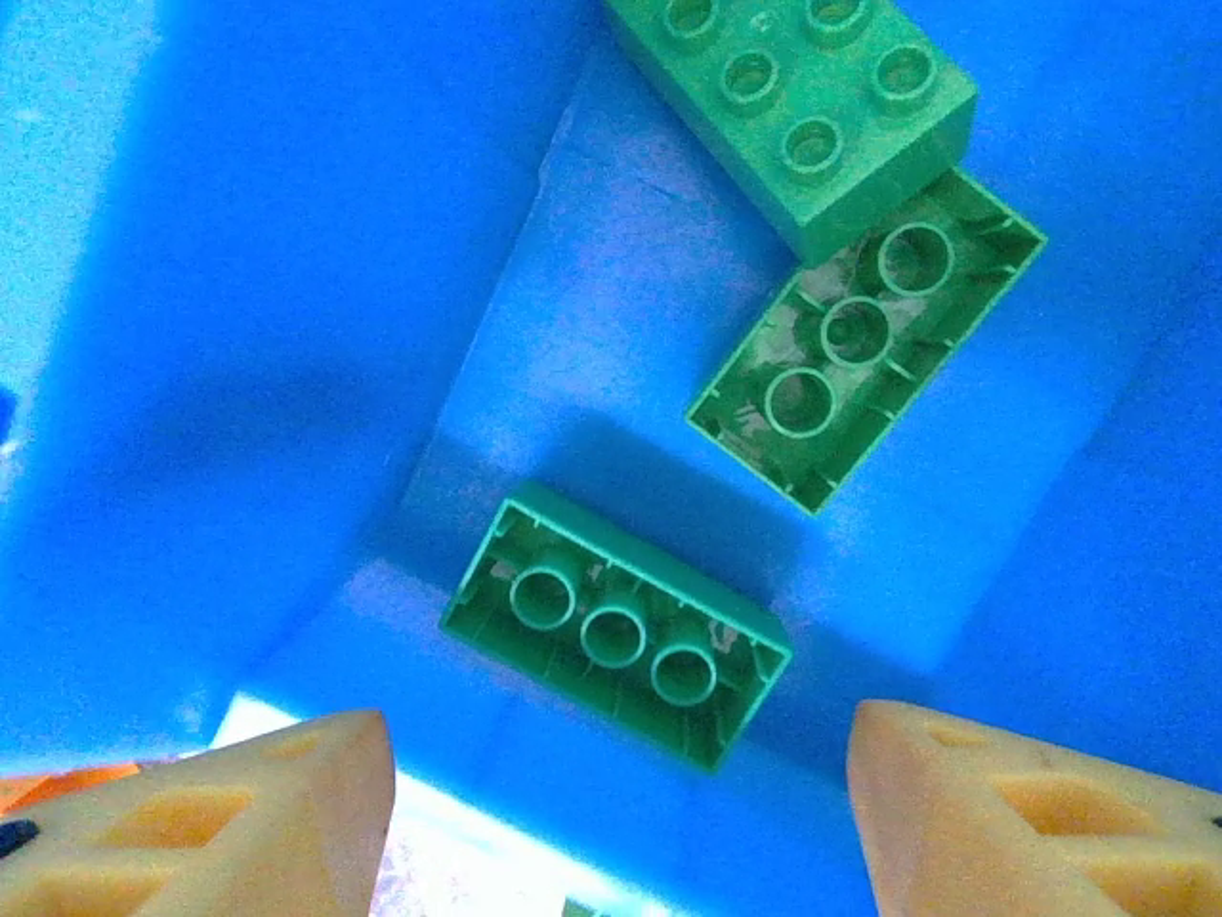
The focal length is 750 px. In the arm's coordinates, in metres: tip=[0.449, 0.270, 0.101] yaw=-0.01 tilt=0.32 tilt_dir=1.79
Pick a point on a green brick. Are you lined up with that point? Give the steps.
Green brick: pixel (566, 597)
Spot straight below the gripper: (639, 604)
Offset right in the image ≈ -0.016 m
Offset up in the image ≈ -0.001 m
Image right, in the arm's axes = (cos(yaw), sin(yaw)) = (cos(-0.01), sin(-0.01)) = (1.000, -0.010)
Image up, in the arm's axes = (-sin(yaw), cos(yaw)) = (0.010, 1.000)
Move = offset right × image right + offset up × image up = -0.016 × (1.000, -0.010) + (-0.001) × (0.010, 1.000) = (-0.016, -0.001) m
Target = tip + move = (0.449, 0.270) + (-0.016, -0.001) = (0.433, 0.269) m
Length of the move = √((-0.016)² + (-0.001)²) = 0.016 m
Lined up (within 0.02 m)? 0.016 < 0.02, so yes
